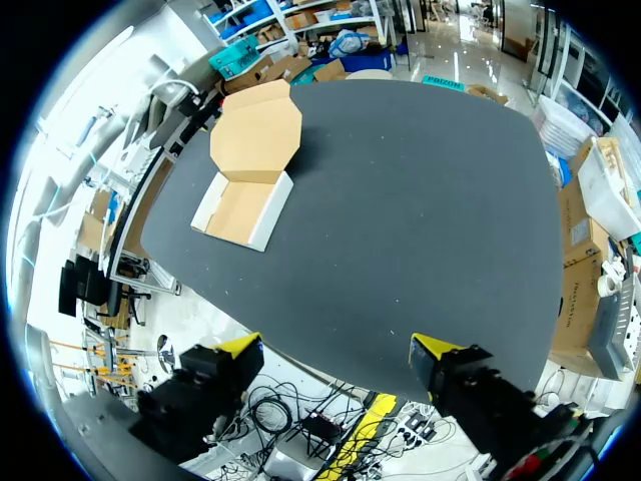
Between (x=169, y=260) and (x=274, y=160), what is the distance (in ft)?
1.302

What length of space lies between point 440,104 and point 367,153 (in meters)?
0.256

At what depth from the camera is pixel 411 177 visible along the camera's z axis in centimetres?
31.9

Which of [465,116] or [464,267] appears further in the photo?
[465,116]

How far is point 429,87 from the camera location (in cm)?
38.5

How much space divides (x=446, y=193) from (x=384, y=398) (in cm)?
93.9

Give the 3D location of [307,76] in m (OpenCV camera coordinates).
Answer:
(-0.237, -1.615, 1.362)

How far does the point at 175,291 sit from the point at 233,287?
5.165 feet

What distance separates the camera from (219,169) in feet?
1.427

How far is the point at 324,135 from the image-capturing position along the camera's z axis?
1.323ft

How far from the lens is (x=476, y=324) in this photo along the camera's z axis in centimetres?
23.1

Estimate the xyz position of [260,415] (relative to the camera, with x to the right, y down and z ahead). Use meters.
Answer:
(-0.404, 0.872, 0.861)

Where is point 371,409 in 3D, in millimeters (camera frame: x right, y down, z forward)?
(175, 729, 802)

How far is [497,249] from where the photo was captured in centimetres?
24.9

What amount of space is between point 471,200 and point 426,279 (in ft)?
0.507

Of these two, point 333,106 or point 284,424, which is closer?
point 333,106

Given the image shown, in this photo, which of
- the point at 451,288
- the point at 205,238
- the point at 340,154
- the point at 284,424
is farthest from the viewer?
the point at 284,424

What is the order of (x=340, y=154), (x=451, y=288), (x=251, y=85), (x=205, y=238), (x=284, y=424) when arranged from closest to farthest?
(x=451, y=288) < (x=340, y=154) < (x=205, y=238) < (x=284, y=424) < (x=251, y=85)

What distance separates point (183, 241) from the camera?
439 mm

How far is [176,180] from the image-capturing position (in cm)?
55.9

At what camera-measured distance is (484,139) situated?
11.93 inches

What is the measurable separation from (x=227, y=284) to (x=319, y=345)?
0.683ft

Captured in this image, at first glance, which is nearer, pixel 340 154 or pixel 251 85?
pixel 340 154
